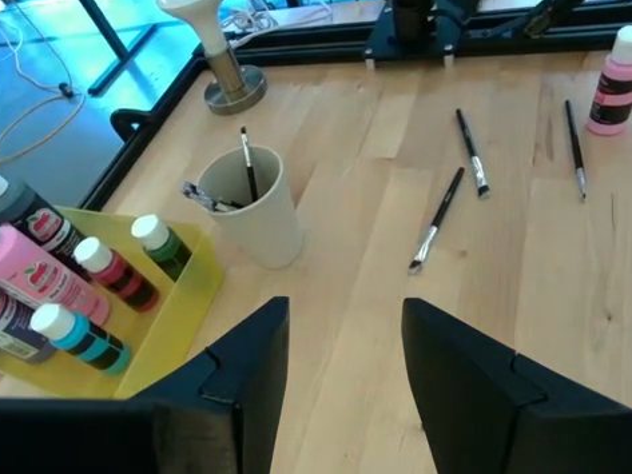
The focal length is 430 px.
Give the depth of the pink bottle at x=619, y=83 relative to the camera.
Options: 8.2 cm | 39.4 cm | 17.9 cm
39.4 cm
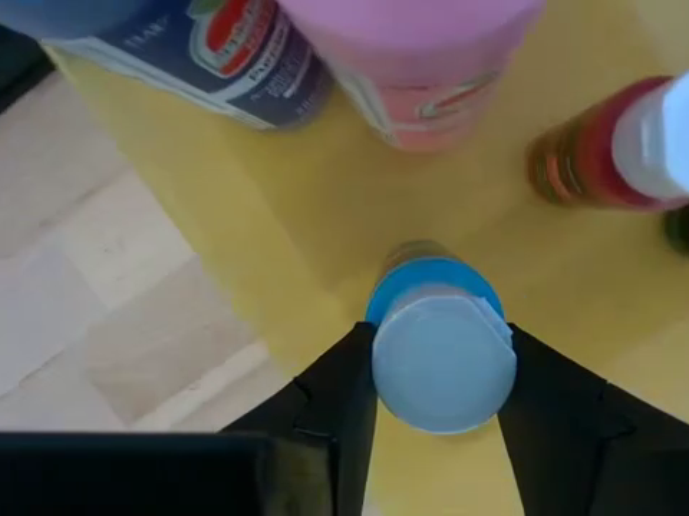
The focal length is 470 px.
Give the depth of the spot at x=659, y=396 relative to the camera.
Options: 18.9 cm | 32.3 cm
18.9 cm
